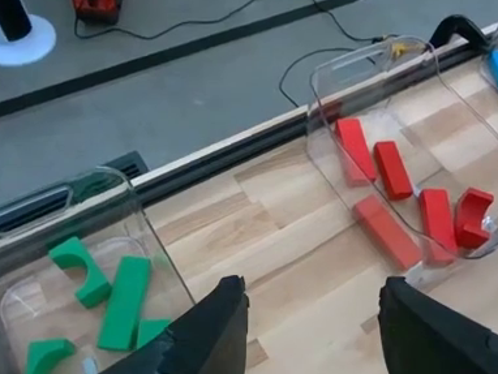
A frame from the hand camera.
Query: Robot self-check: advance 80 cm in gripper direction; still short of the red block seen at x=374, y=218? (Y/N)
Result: N
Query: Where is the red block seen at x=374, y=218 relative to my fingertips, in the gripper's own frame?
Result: Right 9.8 cm, down 10.2 cm and forward 34.7 cm
